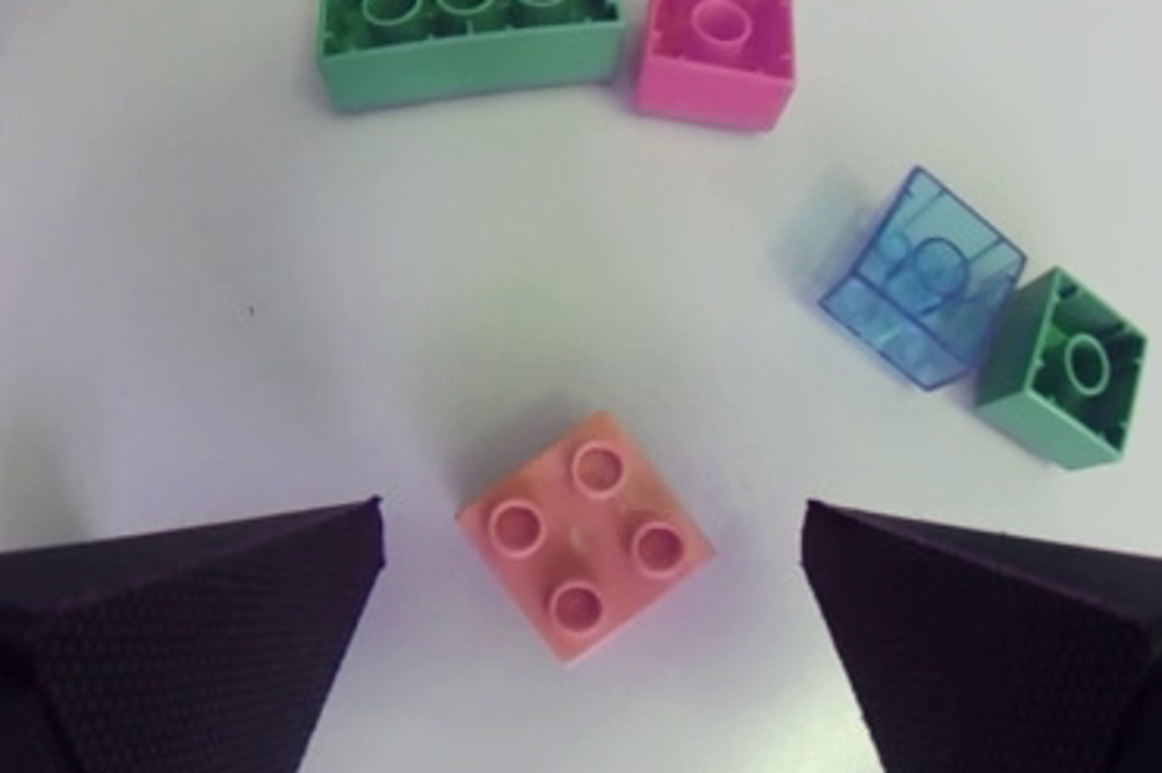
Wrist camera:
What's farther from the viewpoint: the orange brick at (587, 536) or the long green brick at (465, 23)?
the long green brick
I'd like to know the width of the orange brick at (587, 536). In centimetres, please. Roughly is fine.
approx. 3 centimetres
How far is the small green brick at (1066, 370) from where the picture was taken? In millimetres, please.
approx. 124 millimetres
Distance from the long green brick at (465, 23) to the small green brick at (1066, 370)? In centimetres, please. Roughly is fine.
approx. 14 centimetres
